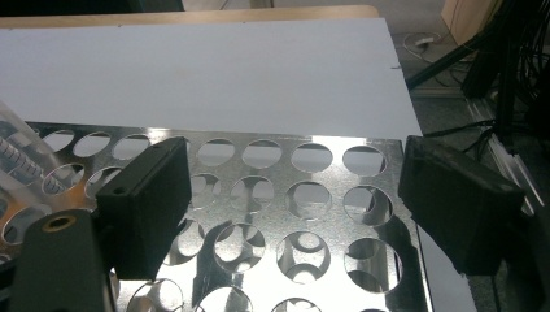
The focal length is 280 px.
> Depth ordering question: the spot at (362, 96) in front of the spot at (542, 169) relative to the camera?
1: Yes
2: No
1
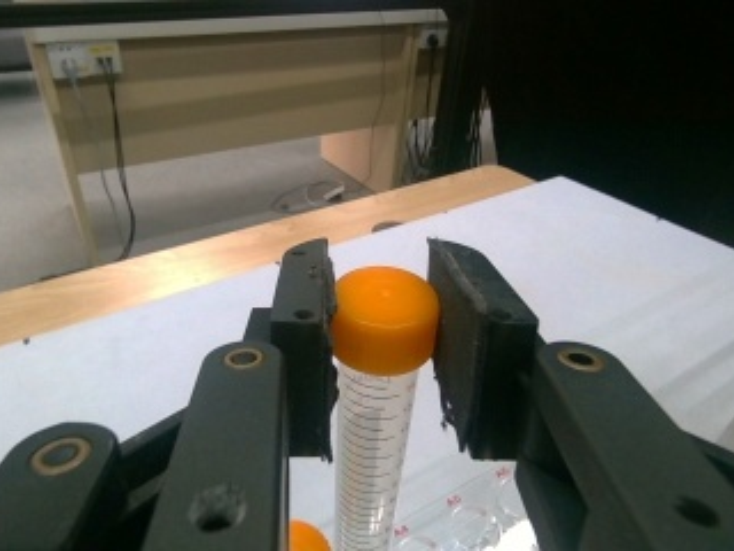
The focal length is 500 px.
> Depth ordering question: the spot at (30, 239) in front of the spot at (686, 276) relative to the camera?
1: No
2: Yes
1
